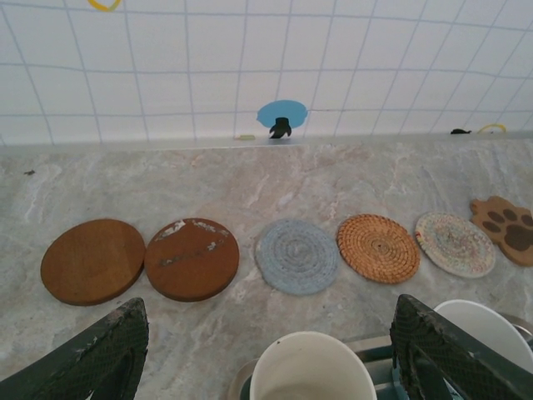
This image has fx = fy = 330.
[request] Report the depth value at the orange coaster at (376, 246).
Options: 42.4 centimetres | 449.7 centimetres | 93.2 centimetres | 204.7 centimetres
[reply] 42.4 centimetres
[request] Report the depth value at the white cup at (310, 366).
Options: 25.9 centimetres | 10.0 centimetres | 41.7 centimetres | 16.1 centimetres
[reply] 25.9 centimetres
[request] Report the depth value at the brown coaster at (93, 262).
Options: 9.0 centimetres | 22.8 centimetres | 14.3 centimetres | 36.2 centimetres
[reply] 36.2 centimetres
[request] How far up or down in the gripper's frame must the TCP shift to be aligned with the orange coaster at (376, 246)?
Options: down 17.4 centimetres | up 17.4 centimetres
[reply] down 17.4 centimetres
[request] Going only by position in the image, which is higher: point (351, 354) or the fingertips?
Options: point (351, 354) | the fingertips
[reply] the fingertips
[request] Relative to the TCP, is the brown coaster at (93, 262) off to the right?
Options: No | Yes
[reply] No
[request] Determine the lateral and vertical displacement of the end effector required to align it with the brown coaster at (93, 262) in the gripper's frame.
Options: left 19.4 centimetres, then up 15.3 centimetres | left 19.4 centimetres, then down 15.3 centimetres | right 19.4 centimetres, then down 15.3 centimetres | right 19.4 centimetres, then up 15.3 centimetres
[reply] left 19.4 centimetres, then down 15.3 centimetres
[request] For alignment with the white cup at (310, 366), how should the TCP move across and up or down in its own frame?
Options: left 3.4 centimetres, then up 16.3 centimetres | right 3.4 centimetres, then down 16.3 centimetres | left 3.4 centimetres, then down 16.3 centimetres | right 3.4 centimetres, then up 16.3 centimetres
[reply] right 3.4 centimetres, then down 16.3 centimetres
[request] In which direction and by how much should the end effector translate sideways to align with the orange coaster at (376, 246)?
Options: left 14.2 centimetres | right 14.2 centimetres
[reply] right 14.2 centimetres
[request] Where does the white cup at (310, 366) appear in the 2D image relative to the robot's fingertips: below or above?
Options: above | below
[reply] below
